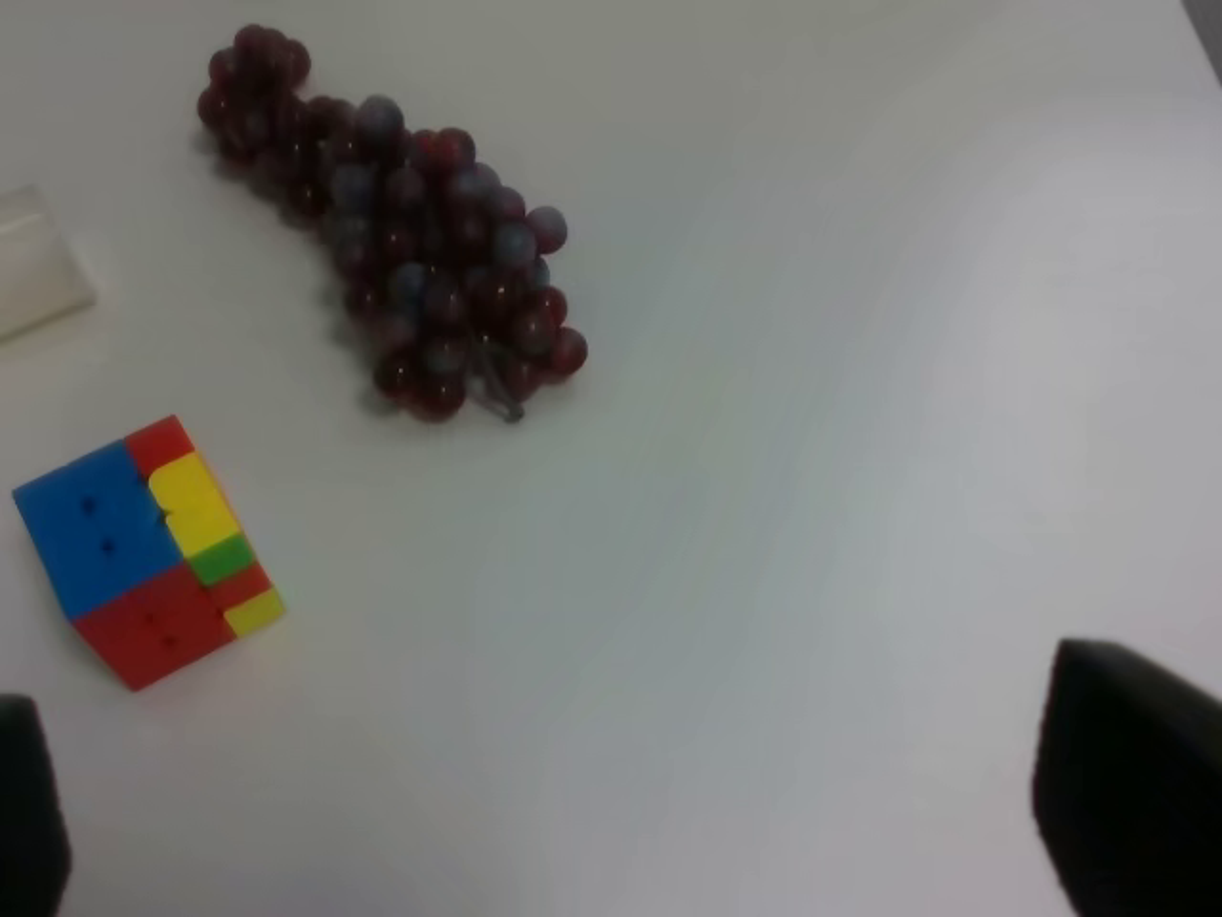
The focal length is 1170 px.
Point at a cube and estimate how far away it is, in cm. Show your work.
Position in the image: (159, 581)
Edge pixels: (96, 453), (198, 658)
Size in pixels = sqrt((198 - 96)^2 + (658 - 453)^2) = 229 px
True size: about 7.6 cm
Distance from the camera = focal length * true size / size in pixels = 1170 * 7.6 / 229 = 38.8 cm
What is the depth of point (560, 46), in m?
0.566
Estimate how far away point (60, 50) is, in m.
0.572
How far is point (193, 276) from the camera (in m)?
0.491
